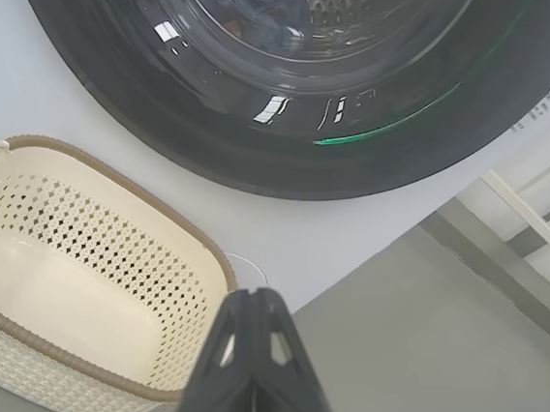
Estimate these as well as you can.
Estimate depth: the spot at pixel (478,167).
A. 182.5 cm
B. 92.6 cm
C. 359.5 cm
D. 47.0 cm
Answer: D
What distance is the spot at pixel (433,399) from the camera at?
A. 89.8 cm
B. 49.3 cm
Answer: A
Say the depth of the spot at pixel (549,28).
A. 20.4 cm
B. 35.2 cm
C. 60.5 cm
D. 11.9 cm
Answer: B
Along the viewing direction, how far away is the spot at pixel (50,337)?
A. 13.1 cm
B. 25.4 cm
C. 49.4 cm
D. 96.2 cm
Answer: C
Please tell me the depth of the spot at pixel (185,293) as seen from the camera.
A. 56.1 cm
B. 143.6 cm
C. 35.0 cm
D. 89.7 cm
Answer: A
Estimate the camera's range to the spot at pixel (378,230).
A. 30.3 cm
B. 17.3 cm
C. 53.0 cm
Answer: C
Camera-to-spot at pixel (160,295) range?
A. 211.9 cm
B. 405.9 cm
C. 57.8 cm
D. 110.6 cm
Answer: C
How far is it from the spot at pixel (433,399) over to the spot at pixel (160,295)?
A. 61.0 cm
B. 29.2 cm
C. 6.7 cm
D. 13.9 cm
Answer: A
